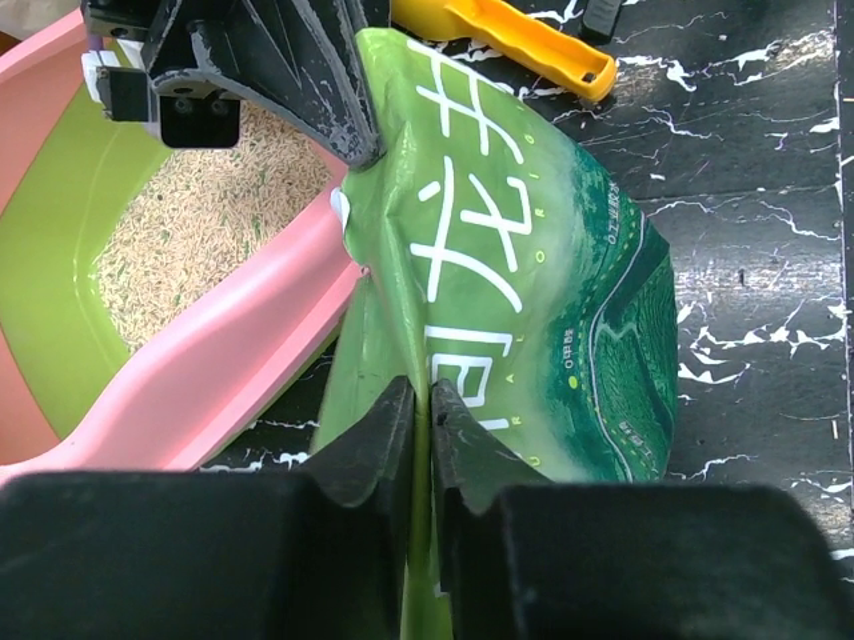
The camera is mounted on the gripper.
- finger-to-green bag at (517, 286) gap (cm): 4
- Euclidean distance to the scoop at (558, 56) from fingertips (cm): 26
